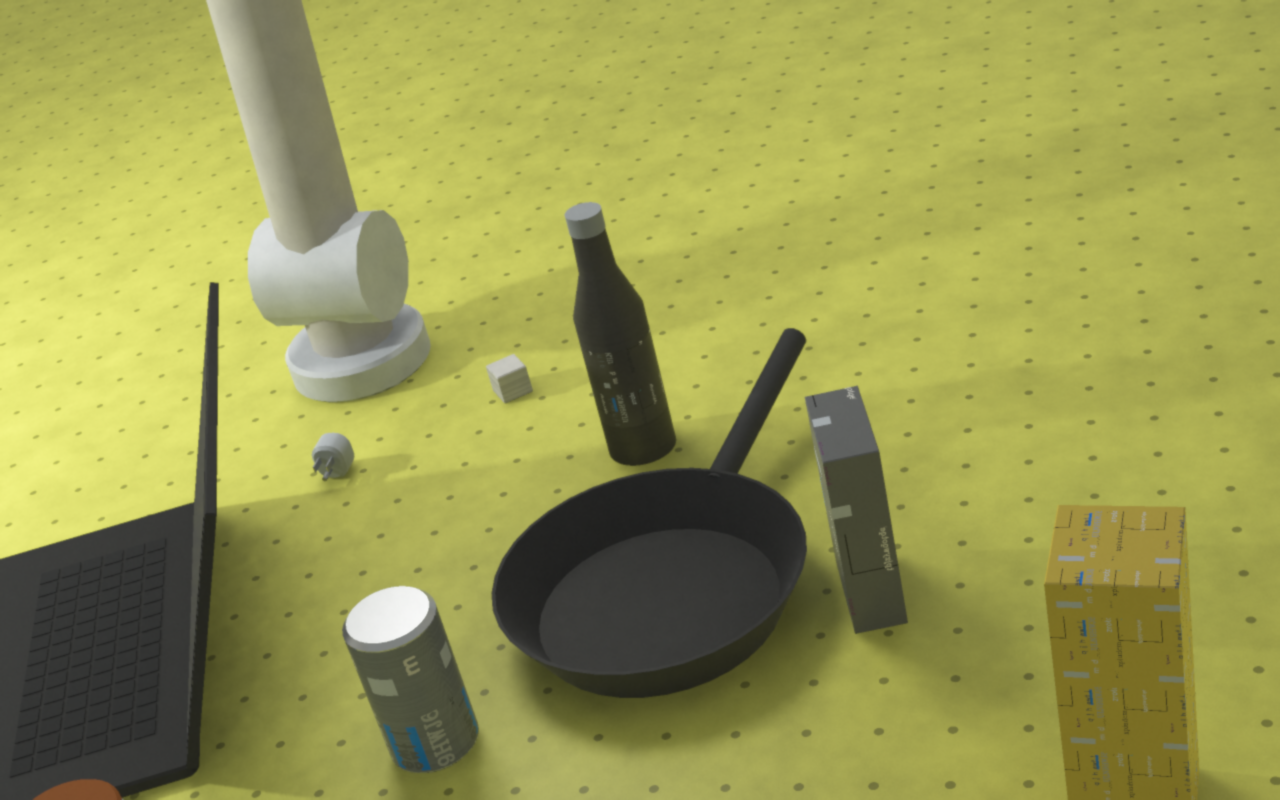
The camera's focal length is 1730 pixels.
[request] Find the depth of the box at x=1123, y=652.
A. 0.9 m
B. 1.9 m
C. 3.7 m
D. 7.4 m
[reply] A. 0.9 m
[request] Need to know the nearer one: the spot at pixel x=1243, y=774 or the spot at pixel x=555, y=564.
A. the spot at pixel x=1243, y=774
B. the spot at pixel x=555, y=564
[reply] A. the spot at pixel x=1243, y=774
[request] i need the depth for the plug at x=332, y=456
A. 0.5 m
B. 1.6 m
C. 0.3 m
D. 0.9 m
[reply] B. 1.6 m
